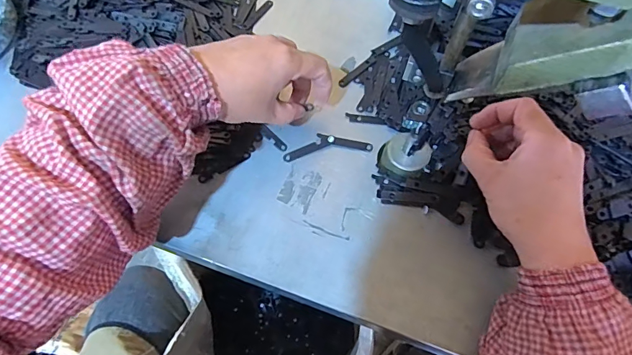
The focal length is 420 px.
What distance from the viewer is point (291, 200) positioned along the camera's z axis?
1.235ft

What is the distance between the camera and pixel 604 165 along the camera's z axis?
0.375 meters

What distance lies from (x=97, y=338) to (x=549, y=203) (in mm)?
571

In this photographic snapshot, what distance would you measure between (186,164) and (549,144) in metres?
0.258

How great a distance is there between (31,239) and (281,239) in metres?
0.179

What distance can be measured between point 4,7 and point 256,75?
0.330 metres

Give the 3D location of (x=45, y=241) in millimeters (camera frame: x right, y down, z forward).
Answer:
(-164, 39, 254)

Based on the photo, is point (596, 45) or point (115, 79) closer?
point (596, 45)

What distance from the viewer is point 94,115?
0.256 m

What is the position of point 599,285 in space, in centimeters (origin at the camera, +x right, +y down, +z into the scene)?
(18.2, 6.9, 26.8)

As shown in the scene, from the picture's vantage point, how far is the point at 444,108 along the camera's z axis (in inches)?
15.91

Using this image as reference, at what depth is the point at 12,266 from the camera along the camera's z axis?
244 millimetres

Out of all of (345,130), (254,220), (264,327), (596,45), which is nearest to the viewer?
(596,45)

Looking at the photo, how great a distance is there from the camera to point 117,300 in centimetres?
60.3

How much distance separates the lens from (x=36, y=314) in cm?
25.9

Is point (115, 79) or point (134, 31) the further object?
point (134, 31)

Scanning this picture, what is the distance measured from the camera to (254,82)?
31.9cm

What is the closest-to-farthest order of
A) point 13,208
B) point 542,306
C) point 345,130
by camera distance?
1. point 13,208
2. point 542,306
3. point 345,130

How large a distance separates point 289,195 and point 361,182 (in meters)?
0.067

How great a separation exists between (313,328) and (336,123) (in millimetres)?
516

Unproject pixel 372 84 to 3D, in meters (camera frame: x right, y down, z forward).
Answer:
(0.058, -0.095, 0.429)

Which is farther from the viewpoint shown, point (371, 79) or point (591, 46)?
point (371, 79)

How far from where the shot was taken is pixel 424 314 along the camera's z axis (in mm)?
338
